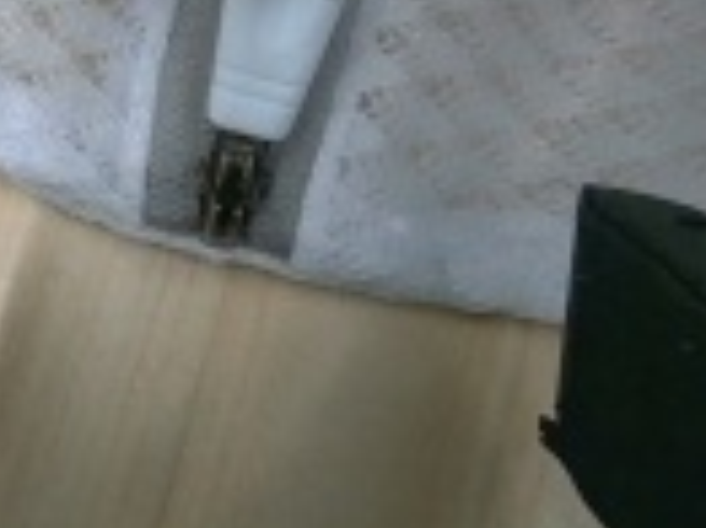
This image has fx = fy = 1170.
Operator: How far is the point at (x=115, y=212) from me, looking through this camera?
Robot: The camera is 12.2 centimetres from the point at (x=115, y=212).
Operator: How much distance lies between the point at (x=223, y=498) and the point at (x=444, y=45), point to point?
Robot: Estimated: 5.3 centimetres.
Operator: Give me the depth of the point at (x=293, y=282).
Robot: It's roughly 12.4 centimetres from the lens.
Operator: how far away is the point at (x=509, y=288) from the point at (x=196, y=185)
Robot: The distance is about 3.4 centimetres.
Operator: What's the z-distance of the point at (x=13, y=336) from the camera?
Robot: It's about 11.9 centimetres away.
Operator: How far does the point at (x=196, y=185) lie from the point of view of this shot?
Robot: Roughly 12.3 centimetres.
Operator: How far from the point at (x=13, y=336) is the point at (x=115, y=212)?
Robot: It's about 1.7 centimetres.
